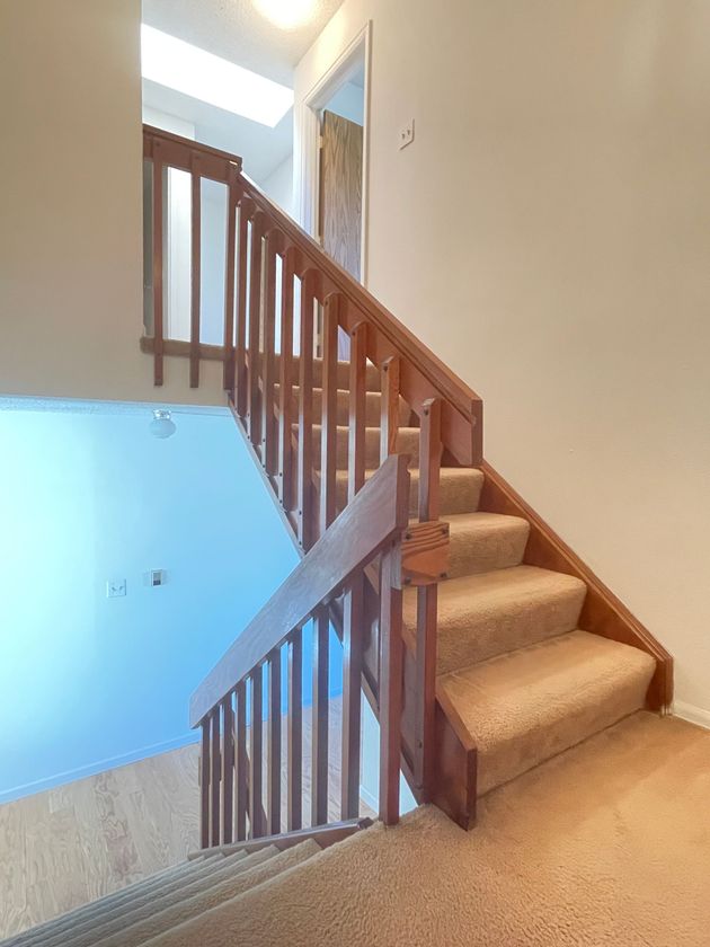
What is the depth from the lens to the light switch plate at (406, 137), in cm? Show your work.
Opposite edges: (414, 120), (400, 150)
True size across the line of sight ~ 17.9 cm
Size in the image = sqrt((414 - 400)**2 + (150 - 120)**2) = 33 px
Focal length ~ 480 px
Distance from the camera = focal length * true size / size in the image = 480 * 17.9 / 33 = 260.4 cm
